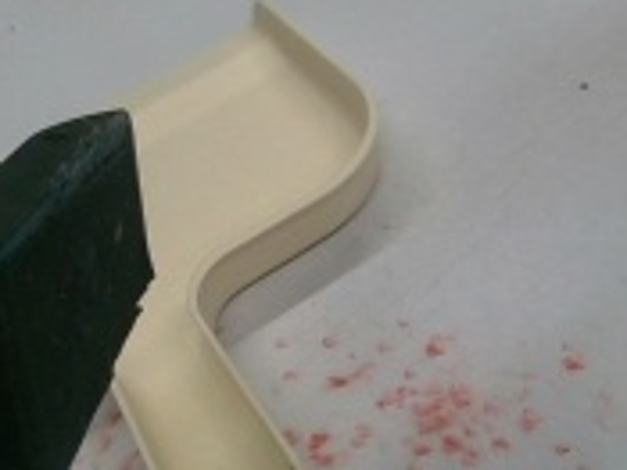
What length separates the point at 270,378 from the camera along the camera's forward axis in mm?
194

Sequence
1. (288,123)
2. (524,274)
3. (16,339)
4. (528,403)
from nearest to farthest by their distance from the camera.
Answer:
(16,339), (528,403), (524,274), (288,123)

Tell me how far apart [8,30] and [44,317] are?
10.77 inches

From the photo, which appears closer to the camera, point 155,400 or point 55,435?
point 55,435

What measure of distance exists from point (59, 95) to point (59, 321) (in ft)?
0.721

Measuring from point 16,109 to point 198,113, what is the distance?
0.072 meters

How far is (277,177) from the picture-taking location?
23.5 cm

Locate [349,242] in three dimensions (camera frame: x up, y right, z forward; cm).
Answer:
(-0.2, 1.0, 21.5)

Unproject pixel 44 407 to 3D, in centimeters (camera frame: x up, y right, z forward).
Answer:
(-1.7, -2.7, 8.2)

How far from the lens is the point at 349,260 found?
0.211 metres

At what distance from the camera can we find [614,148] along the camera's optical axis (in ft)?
0.710

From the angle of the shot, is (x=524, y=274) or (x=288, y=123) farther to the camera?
(x=288, y=123)

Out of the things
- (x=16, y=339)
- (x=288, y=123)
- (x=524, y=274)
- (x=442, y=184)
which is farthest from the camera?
(x=288, y=123)

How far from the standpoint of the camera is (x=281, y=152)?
9.49 inches

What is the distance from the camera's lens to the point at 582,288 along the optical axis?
191 mm

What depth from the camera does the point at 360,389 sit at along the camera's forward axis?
0.611 feet

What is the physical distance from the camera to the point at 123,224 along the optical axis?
0.337 feet

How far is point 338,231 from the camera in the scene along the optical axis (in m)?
0.219

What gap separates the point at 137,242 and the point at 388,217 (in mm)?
119

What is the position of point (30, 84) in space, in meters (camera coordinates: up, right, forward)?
(0.056, -0.104, 0.294)

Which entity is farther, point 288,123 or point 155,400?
point 288,123

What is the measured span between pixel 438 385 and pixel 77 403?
11.0cm

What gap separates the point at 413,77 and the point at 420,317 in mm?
93
